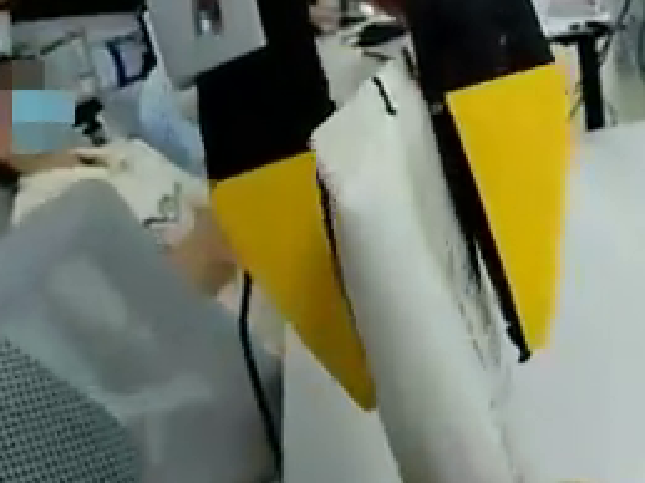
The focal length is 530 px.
i need the depth for pixel (392, 275)
In inches, please.
2.9
how far past pixel (332, 469) is pixel (133, 272), depth-wise
In inches, please.
2.1
Checking: how far is pixel (332, 469) from pixel (267, 359)? In inches, please.
4.8
Please determine how far apart pixel (514, 163) and pixel (63, 175) are. In inches, please.
32.8
What's the range from the camera to pixel (63, 175)? In inches, please.
30.4
depth of pixel (267, 359) relative to pixel (514, 163), how much more
In inches, please.
11.1
What distance separates pixel (292, 446) from the camera? In inches, please.
11.0
What's the distance between pixel (133, 272) and pixel (292, 446)? In inches, please.
5.4
